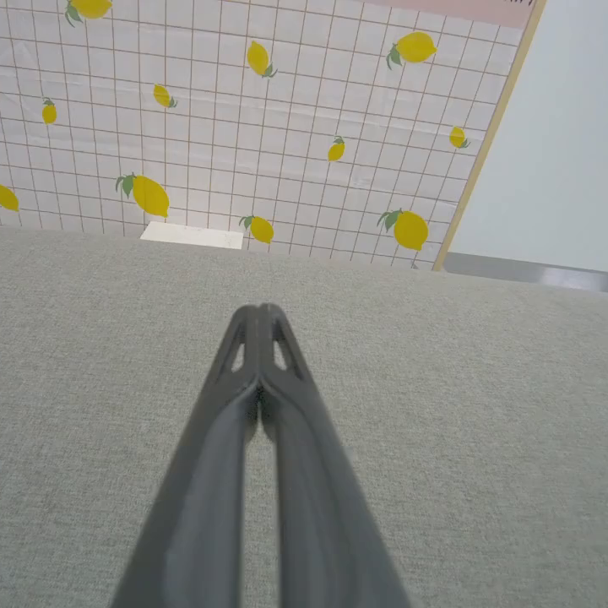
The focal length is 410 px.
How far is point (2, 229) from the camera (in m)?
0.45
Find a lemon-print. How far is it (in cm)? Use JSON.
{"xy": [415, 47], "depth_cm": 74.6}
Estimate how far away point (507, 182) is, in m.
1.03
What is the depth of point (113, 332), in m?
0.30
